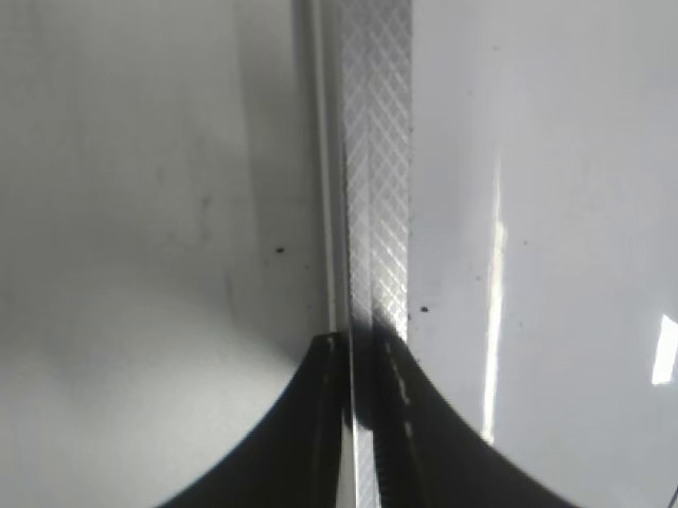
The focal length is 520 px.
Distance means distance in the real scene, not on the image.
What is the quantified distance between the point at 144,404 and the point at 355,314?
4.9cm

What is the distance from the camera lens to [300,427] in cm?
8.0

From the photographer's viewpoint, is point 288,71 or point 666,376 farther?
point 666,376

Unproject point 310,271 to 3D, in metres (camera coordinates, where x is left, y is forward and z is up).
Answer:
(0.006, 0.114, -0.008)

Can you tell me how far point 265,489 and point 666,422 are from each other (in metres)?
0.158

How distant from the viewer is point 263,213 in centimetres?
10.6

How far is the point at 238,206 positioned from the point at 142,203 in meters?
0.018

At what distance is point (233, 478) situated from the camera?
67mm

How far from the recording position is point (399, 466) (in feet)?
0.236

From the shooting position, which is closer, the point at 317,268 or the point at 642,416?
the point at 317,268

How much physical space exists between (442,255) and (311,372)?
0.043 metres

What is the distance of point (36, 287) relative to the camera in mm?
99

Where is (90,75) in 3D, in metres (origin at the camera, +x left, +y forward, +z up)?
(0.043, 0.090, 0.028)

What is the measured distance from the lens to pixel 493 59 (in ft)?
0.357

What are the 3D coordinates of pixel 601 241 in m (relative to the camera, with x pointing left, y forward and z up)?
(-0.067, 0.134, -0.001)

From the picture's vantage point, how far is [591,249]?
0.134 m

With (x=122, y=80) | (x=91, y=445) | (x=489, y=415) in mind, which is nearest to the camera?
(x=122, y=80)

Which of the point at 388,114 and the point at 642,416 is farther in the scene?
the point at 642,416

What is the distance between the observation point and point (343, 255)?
0.361 ft

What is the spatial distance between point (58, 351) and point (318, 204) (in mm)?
59

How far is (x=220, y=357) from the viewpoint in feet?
0.376

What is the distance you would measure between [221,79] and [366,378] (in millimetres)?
70

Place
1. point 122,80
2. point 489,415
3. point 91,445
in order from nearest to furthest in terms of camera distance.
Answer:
point 122,80, point 91,445, point 489,415
